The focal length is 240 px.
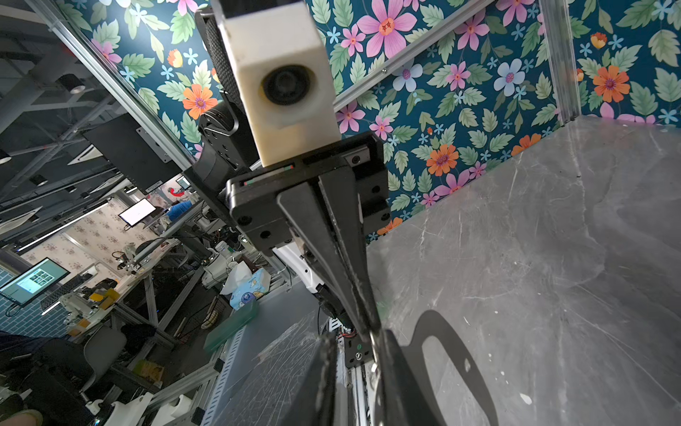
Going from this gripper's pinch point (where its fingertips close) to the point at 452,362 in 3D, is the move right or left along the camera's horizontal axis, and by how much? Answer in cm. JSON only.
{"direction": "right", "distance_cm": 15.7}

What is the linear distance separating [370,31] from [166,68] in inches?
20.67

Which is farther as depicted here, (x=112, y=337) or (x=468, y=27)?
(x=112, y=337)

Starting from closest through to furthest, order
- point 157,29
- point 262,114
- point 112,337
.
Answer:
point 262,114
point 157,29
point 112,337

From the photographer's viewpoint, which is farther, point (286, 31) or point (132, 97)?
point (132, 97)

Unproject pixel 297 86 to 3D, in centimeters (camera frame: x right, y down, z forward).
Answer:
(-2.6, -4.8, 10.3)

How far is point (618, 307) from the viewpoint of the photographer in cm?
33.1

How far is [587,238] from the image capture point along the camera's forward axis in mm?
422

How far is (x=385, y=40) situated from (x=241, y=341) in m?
0.923

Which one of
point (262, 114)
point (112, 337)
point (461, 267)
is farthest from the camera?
point (112, 337)

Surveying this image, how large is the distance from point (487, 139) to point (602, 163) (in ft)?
0.937

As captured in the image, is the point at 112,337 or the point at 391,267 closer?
the point at 391,267

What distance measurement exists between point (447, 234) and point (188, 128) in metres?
0.751

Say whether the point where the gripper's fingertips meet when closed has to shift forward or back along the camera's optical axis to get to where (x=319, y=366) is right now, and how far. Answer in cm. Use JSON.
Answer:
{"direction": "back", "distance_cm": 1.9}

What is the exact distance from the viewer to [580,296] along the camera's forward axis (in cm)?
36.5

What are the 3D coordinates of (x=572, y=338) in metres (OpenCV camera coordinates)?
(0.301, 0.175, 0.335)

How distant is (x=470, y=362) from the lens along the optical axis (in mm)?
380

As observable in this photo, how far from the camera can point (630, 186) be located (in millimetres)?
448

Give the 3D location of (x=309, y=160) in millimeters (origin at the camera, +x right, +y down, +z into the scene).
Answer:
(-31, -27, 156)

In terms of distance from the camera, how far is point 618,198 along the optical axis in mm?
444

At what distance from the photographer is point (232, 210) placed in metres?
0.133

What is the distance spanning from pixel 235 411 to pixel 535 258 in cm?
72.3

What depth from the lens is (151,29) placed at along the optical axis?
1.864 ft

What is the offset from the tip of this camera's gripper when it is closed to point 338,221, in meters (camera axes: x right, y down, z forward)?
(-0.009, -0.043, 0.034)

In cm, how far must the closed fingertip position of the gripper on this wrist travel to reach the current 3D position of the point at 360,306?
1.9

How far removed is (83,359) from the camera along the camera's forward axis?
1818 millimetres

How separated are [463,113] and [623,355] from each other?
60.3 centimetres
